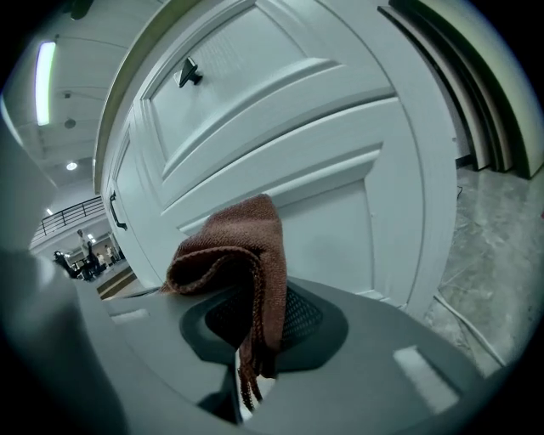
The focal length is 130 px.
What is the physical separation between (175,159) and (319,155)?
0.157 m

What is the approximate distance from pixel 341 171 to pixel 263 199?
2.44 inches

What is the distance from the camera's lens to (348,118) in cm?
7.0

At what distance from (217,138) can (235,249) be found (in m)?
0.099

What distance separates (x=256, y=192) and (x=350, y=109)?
9.8 centimetres

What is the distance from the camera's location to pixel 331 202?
0.097 meters

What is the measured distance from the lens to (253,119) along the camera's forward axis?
8.9cm

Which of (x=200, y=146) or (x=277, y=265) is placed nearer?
(x=277, y=265)

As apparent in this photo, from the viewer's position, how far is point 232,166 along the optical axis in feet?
0.345

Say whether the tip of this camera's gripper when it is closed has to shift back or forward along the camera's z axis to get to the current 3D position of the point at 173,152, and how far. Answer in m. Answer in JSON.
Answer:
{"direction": "forward", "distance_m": 0.021}

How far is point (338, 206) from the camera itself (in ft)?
0.316

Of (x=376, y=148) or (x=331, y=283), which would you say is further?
(x=331, y=283)

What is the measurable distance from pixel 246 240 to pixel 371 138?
0.370 ft

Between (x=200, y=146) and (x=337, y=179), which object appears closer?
(x=337, y=179)

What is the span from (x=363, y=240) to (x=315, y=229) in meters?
0.045

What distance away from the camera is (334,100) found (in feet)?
0.225

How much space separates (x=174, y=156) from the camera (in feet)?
0.415

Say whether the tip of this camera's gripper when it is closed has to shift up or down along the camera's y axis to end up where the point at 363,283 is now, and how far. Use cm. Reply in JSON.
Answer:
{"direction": "down", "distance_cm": 2.4}

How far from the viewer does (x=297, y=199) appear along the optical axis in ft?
0.337

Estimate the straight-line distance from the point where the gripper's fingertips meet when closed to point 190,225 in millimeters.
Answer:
109

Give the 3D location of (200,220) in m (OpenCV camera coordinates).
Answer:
(-0.084, 0.008, 0.137)

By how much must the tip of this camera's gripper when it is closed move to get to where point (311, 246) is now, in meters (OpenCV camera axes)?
(0.044, -0.021, 0.009)

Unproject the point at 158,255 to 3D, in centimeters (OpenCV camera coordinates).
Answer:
(-25.9, 9.6, 22.8)

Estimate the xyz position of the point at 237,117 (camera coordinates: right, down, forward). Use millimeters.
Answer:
(-29, -81, 92)

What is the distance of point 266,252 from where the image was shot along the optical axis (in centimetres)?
8.5
